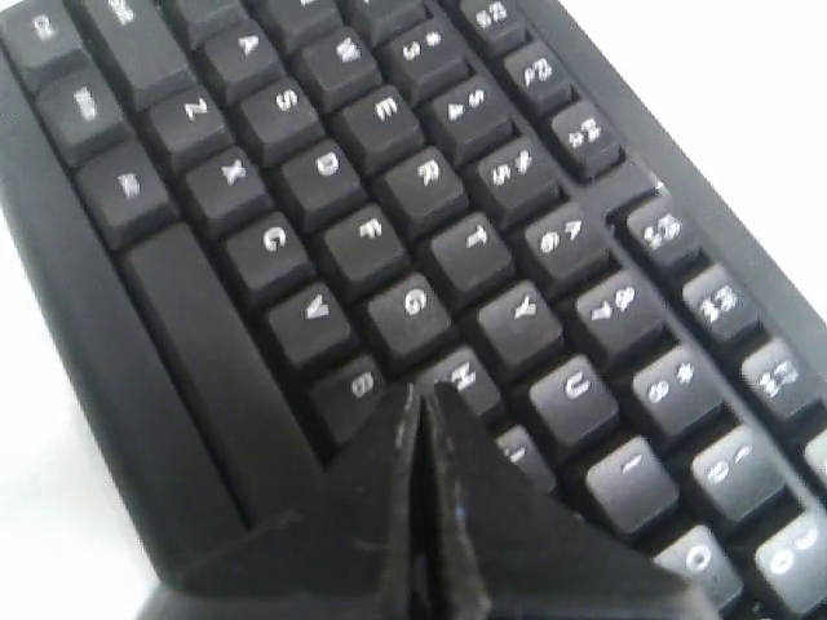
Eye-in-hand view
Identify whether the keyboard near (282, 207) is left or right of the gripper in the image.
Answer: Left.
How should the TCP move vertically in its camera image, up or down, to point straight at the keyboard?
Answer: Up.
how far ahead along the gripper direction is the keyboard
Answer: Approx. 4.0 centimetres.
